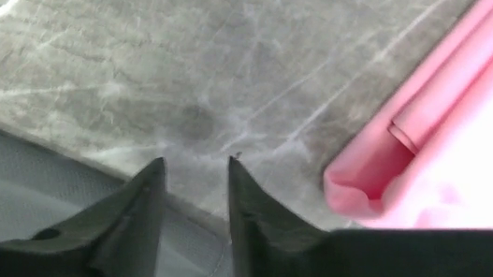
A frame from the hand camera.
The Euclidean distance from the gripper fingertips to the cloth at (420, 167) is 10.0cm.
